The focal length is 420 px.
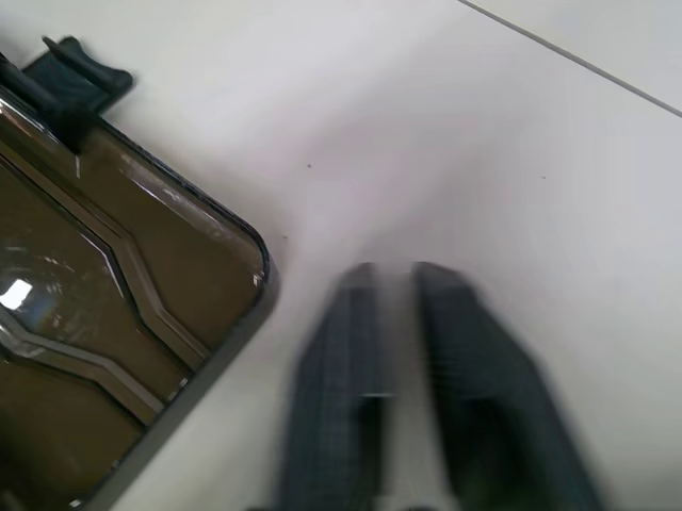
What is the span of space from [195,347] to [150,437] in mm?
20

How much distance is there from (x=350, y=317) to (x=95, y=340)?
6.3 centimetres

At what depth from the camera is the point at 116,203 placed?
0.11 m

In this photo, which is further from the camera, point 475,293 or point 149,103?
point 149,103

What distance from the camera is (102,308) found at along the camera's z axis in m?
0.10

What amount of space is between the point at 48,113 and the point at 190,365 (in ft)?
0.28

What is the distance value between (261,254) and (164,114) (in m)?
0.06

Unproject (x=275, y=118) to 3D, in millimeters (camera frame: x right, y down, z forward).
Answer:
(-18, -41, 124)

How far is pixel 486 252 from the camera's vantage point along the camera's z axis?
10.4cm

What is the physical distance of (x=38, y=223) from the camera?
110 mm

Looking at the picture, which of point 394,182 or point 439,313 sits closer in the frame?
point 439,313

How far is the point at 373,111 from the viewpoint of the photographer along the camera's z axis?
0.409 feet

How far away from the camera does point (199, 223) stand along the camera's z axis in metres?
0.11

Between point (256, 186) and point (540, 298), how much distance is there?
77 mm

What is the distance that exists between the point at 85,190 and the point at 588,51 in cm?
15.8

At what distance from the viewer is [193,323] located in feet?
0.32

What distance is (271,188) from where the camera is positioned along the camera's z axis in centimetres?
11.3

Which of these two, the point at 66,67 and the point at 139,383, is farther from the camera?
the point at 66,67

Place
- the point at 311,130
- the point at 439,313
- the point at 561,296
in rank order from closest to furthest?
the point at 439,313 → the point at 561,296 → the point at 311,130

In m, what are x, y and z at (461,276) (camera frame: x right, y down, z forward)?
(0.029, 0.005, 0.097)

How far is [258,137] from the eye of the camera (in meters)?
0.12

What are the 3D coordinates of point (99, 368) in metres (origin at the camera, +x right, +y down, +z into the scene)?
(-0.054, 0.026, 0.095)

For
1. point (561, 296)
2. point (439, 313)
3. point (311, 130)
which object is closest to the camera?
point (439, 313)
